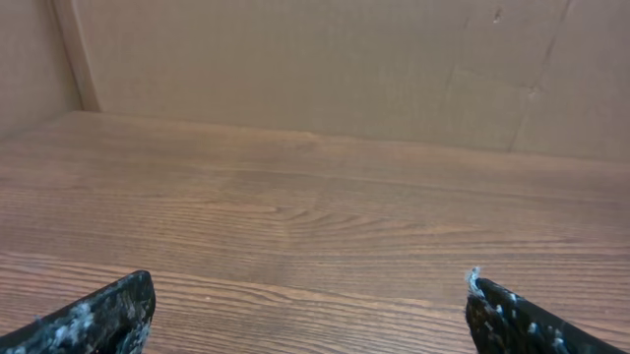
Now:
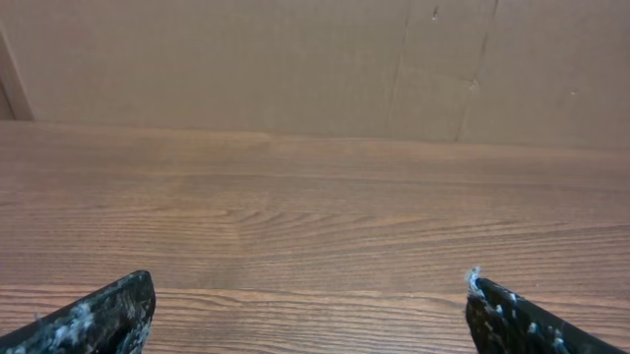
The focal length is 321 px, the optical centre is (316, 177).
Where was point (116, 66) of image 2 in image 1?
[176, 63]
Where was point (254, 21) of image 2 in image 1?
[309, 22]
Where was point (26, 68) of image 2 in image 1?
[97, 63]
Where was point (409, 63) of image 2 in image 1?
[465, 68]
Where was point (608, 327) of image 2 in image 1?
out of view
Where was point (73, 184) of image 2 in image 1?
[134, 173]
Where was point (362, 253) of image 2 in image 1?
[412, 260]
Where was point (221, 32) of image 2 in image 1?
[277, 33]
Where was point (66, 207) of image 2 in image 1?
[128, 194]
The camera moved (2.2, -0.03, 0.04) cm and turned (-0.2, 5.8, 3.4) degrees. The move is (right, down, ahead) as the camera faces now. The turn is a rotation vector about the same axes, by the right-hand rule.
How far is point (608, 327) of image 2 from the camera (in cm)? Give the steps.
In image 1: out of view, so can't triangulate
Estimated depth ≈ 28.4 cm
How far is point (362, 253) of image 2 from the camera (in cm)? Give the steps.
In image 1: (412, 260)
Lens distortion: small
With the camera's turn undone = (412, 260) rotated by (0.2, -5.8, -3.4) degrees = (382, 252)
Parallax in x = 382 - 362 = 20 px
Pixels from centre = 382 - 316 = 66 px
Depth = (focal length · move right - pixels from centre · move ahead) / parallax = (321 · 2.2 - 66 · 0.04) / 20 = (706.2 - 2.64) / 20 = 703.56 / 20 = 35.2 cm
